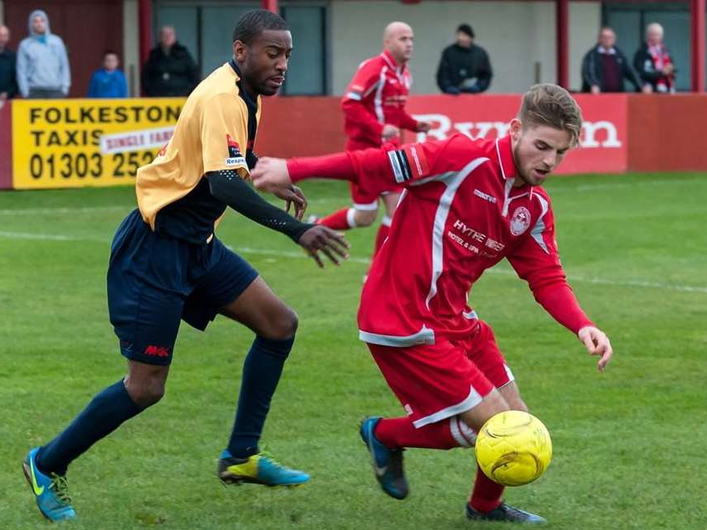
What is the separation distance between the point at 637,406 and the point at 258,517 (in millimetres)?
2639

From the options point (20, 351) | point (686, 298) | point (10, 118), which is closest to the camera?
point (20, 351)

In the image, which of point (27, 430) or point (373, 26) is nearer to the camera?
point (27, 430)

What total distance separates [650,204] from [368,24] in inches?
431

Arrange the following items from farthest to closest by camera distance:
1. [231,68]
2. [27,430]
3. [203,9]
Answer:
1. [203,9]
2. [27,430]
3. [231,68]

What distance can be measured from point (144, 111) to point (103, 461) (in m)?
13.3

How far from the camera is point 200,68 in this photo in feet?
87.2

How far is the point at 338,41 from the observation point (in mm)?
27390

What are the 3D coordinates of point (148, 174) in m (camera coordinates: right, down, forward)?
(-0.80, -0.35, 5.64)

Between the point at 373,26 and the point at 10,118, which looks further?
the point at 373,26

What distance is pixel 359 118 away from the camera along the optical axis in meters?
13.0

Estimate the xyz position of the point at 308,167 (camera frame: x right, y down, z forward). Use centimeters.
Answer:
(-15, -33, 490)

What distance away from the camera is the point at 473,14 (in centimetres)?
2796

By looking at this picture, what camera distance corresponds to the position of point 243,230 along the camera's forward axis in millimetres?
15280

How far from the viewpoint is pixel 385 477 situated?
575cm

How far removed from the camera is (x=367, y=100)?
13.2 meters

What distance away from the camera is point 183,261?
224 inches

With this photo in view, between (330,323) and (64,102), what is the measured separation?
994 cm

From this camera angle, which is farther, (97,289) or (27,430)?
(97,289)

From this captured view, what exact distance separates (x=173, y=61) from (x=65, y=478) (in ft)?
49.5

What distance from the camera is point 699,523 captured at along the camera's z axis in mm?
5560

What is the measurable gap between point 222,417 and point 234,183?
7.52ft

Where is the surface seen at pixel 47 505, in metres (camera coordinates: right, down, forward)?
(-1.19, 0.93, 5.59)
